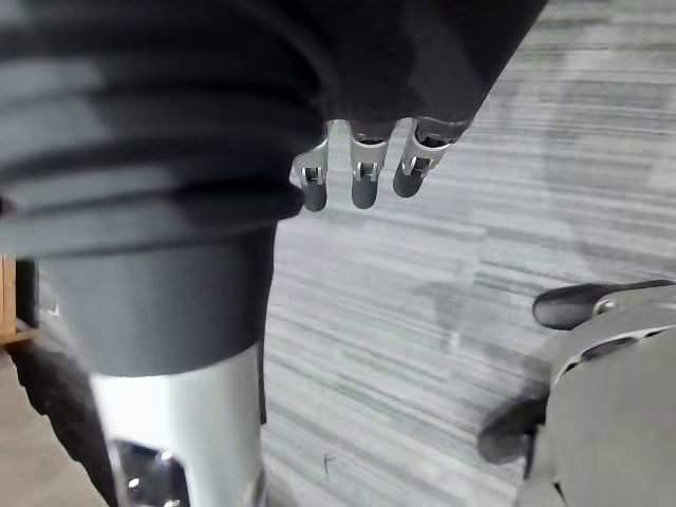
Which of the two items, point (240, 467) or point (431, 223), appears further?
point (431, 223)

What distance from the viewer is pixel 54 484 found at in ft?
2.701

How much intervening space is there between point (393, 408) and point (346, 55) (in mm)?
674

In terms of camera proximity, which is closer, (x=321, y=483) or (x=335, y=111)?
(x=335, y=111)

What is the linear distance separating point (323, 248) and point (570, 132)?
17.95 inches

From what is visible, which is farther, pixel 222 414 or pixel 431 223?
pixel 431 223

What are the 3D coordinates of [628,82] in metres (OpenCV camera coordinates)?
(0.409, -0.250, 0.426)

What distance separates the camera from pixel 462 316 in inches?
22.21

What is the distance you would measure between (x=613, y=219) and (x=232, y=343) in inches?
22.87

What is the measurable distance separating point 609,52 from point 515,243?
0.286m

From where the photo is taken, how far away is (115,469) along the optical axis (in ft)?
0.200

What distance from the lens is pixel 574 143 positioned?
46.1 cm

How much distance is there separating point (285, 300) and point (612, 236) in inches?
23.68

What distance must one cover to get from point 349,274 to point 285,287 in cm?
17.0

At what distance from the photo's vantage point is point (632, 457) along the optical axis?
0.526 ft

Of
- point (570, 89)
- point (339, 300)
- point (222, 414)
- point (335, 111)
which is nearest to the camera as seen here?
point (222, 414)

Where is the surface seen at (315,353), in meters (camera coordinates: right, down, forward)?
(-0.033, 0.199, 0.723)

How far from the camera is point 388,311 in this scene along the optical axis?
629 millimetres

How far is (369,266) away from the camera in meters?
0.639

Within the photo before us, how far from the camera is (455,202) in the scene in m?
0.547

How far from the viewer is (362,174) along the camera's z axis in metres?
0.163

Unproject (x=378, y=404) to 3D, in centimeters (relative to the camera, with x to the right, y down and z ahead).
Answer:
(10.1, 28.6, 65.7)

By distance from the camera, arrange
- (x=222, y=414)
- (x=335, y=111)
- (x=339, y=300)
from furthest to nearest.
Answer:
(x=339, y=300) > (x=335, y=111) > (x=222, y=414)
